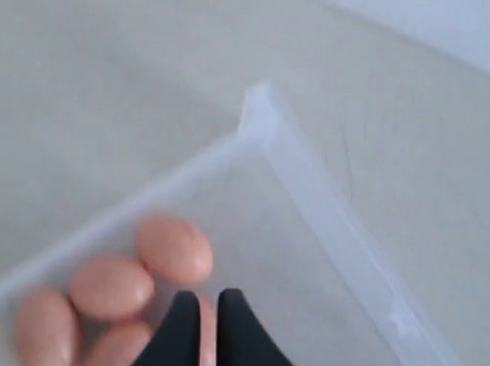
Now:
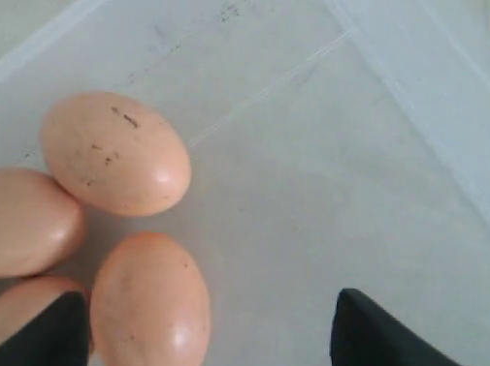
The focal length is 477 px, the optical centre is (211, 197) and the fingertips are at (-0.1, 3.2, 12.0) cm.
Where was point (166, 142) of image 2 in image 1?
[201, 244]
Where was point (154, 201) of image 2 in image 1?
[194, 275]
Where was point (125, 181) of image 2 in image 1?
[180, 263]
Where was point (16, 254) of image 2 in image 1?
[117, 305]
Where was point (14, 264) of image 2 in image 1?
[115, 311]
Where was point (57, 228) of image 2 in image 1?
[142, 290]
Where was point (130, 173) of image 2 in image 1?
[183, 259]
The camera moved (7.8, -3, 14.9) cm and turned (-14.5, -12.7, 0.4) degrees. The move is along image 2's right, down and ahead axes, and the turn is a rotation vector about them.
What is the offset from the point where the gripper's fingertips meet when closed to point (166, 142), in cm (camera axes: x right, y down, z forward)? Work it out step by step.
Same point in image 1: (201, 244)
Lens distortion: small
With the camera's turn undone = (201, 244) rotated by (14.5, 12.7, -0.4) degrees = (309, 121)
Disparity in x = 309 − 166 = 143 px
Pixels from centre = 309 − 211 = 98 px
Depth = (focal length × move right − pixels from centre × move ahead) / disparity = (477 × 7.8 − 98 × 14.9) / 143 = (3720.6 − 1460.2) / 143 = 2260.4 / 143 = 15.8 cm
Right of the camera = (x − centre x) × depth / focal length = (166 − 211) × 15.8 / 477 = -1.5 cm
Down from the camera = (y − centre y) × depth / focal length = (142 − 197) × 15.8 / 477 = -1.8 cm
Offset = (right, down, depth) − fingertips = (-1.5, -1.8, 15.8) − (-0.1, 3.2, 12.0) = (-1.4, -5.0, 3.8) cm
Between the fingers? no
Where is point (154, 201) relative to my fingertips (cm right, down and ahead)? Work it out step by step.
Same point in image 1: (194, 275)
Lens distortion: small
With the camera's turn undone = (194, 275) rotated by (14.5, 12.7, -0.4) degrees = (301, 153)
Disparity in x = 301 − 154 = 147 px
Pixels from centre = 301 − 211 = 90 px
Depth = (focal length × move right − pixels from centre × move ahead) / disparity = (477 × 7.8 − 90 × 14.9) / 147 = (3720.6 − 1341) / 147 = 2379.6 / 147 = 16.2 cm
Right of the camera = (x − centre x) × depth / focal length = (154 − 211) × 16.2 / 477 = -1.9 cm
Down from the camera = (y − centre y) × depth / focal length = (201 − 197) × 16.2 / 477 = 0.1 cm
Offset = (right, down, depth) − fingertips = (-1.9, 0.1, 16.2) − (-0.1, 3.2, 12.0) = (-1.8, -3.1, 4.2) cm
Between the fingers? no
